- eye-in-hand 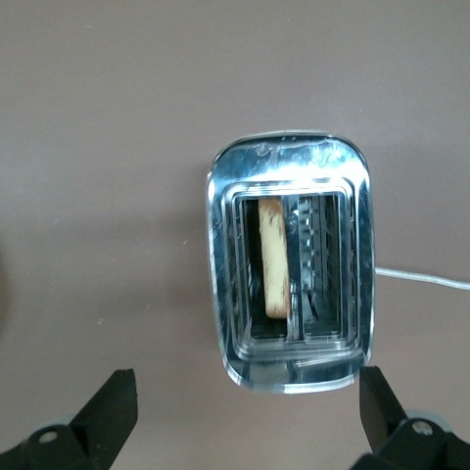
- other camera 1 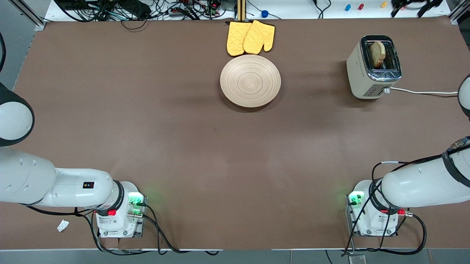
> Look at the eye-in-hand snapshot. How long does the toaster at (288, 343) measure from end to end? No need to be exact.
25 cm.
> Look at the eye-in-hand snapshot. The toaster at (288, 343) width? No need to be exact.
15 cm.
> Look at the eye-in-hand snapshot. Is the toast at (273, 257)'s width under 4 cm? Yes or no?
Yes.
